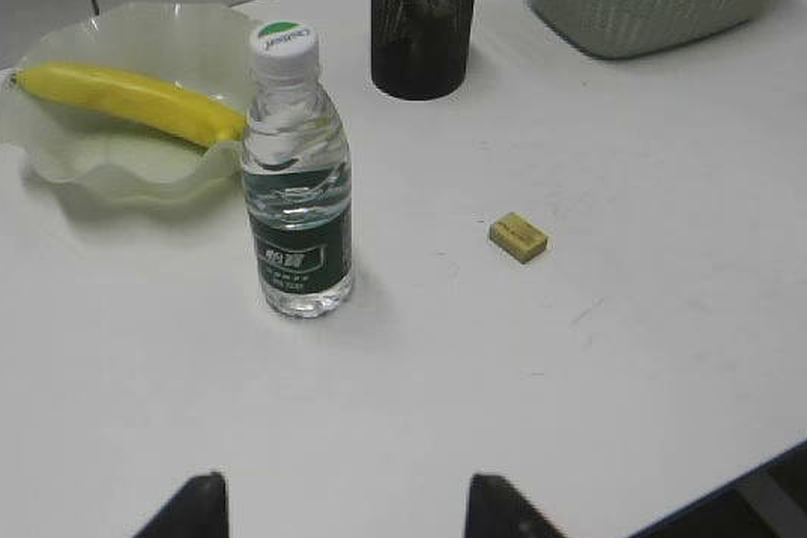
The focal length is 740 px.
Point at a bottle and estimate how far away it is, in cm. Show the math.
Position in the image: (295, 160)
Opposite edges: (242, 170), (349, 167)
Size in the image = sqrt((349 - 242)**2 + (170 - 167)**2) = 107 px
Real size ~ 5.4 cm
Depth = focal length * real size / size in the image = 740 * 5.4 / 107 = 37.3 cm
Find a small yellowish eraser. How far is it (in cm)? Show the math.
Position in the image: (513, 232)
Opposite edges: (496, 221), (540, 253)
Size in the image = sqrt((540 - 496)**2 + (253 - 221)**2) = 54 px
Real size ~ 3.5 cm
Depth = focal length * real size / size in the image = 740 * 3.5 / 54 = 48.0 cm
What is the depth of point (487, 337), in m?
0.44
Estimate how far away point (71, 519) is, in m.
0.38
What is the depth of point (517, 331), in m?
0.44
